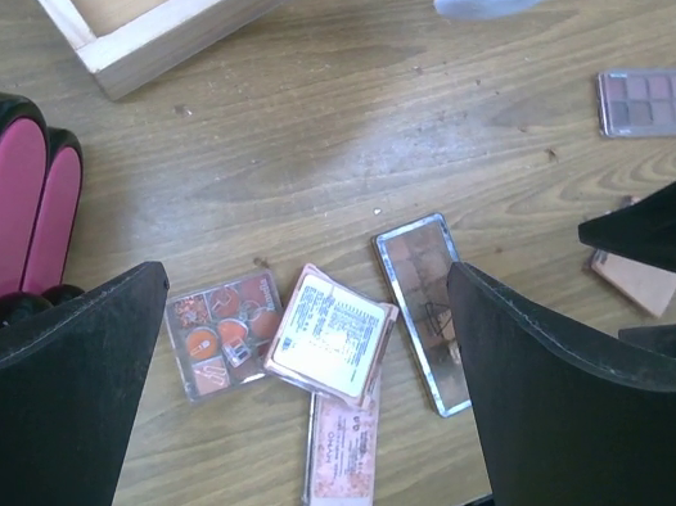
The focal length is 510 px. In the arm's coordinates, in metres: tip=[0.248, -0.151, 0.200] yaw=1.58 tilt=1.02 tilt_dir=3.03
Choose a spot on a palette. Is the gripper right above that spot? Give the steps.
Palette: pixel (645, 102)
Going straight down, the gripper lands at: (265, 276)
Gap right in the picture ≈ 0.294 m
Gap up in the picture ≈ 0.133 m
Picture right, in the arm's axes = (cos(yaw), sin(yaw)) = (cos(1.58), sin(1.58)) = (-0.009, 1.000)
Picture up, in the arm's axes = (-sin(yaw), cos(yaw)) = (-1.000, -0.009)
Move = gap right × picture right + gap up × picture up = 0.294 × (-0.009, 1.000) + 0.133 × (-1.000, -0.009) = (-0.136, 0.293) m
New position = tip + move = (0.248, -0.151) + (-0.136, 0.293) = (0.112, 0.142) m
Length of the move = √((-0.136)² + 0.293²) = 0.323 m
Lined up (within 0.02 m)? 0.323 ≥ 0.02, so no
